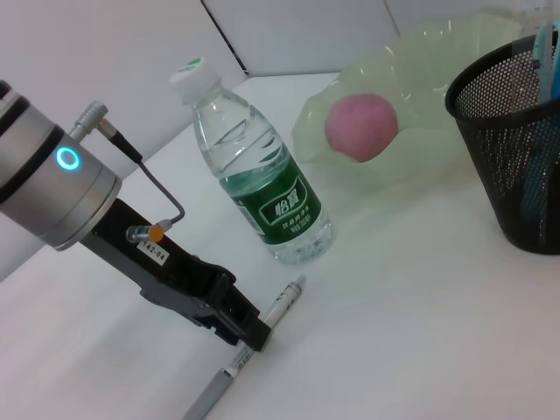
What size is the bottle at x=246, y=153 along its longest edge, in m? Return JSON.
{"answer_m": 0.180}

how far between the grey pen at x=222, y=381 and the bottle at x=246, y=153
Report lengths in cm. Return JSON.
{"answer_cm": 16.3}

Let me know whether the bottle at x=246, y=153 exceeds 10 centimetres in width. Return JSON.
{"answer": false}

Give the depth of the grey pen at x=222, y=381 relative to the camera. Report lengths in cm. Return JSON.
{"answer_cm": 37.2}

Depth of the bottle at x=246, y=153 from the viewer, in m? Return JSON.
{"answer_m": 0.387}

